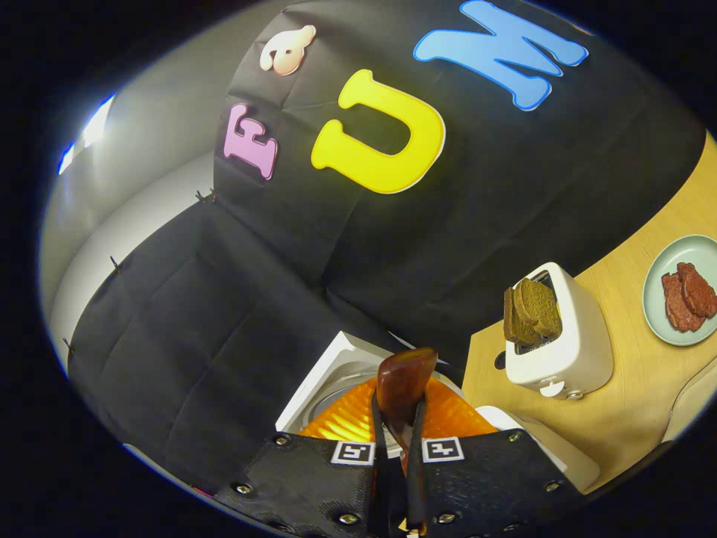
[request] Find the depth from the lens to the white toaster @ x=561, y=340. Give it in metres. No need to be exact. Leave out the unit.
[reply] 0.20
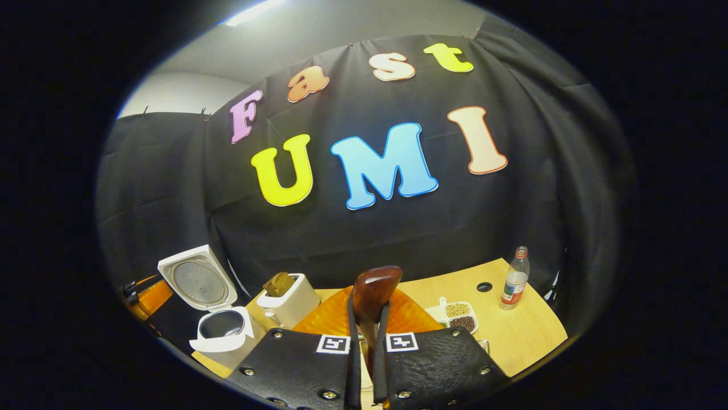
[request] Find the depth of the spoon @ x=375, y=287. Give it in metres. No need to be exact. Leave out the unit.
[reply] 0.09
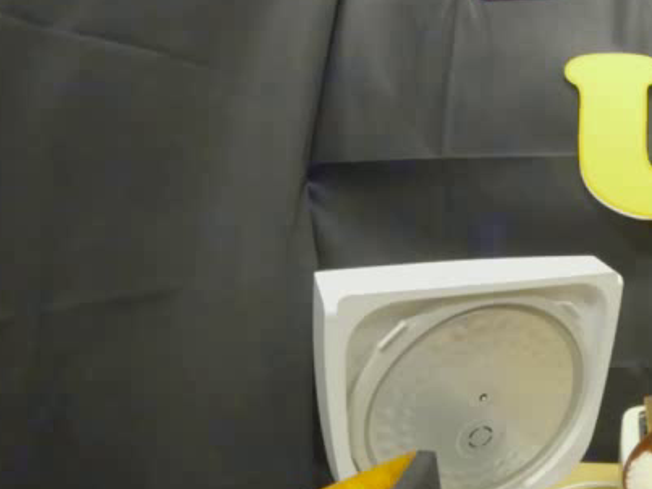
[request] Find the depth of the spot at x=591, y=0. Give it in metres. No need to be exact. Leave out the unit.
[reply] 0.78
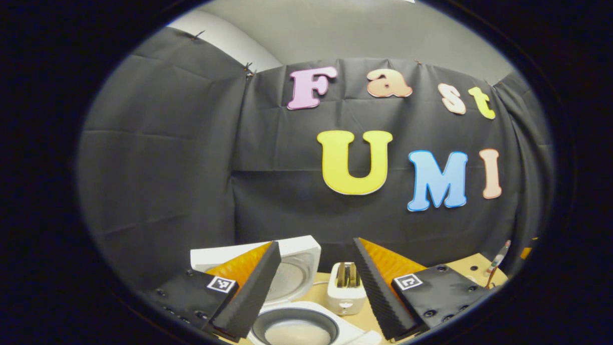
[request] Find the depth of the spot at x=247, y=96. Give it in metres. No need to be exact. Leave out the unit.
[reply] 0.92
